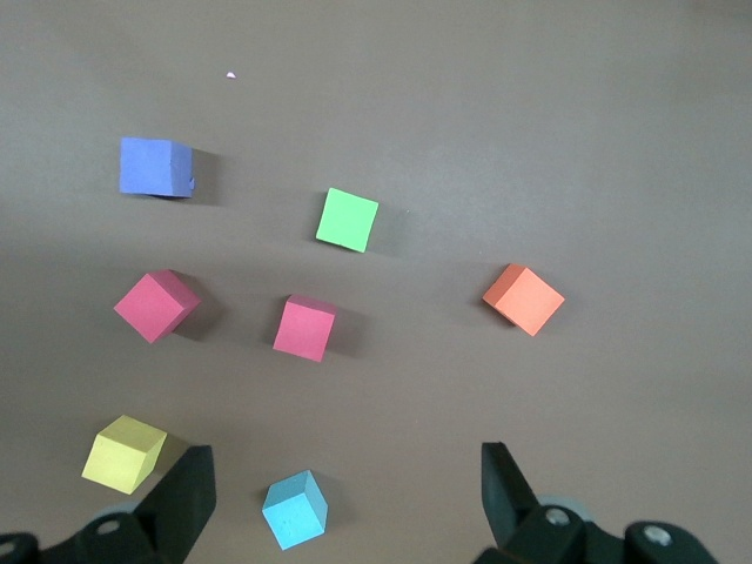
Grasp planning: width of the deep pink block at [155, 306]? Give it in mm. 79
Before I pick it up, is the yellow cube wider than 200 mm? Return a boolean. false
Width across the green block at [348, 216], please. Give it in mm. 57
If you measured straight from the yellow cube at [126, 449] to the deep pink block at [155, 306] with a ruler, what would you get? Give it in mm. 181
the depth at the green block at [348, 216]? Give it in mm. 516
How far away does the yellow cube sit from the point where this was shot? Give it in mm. 545
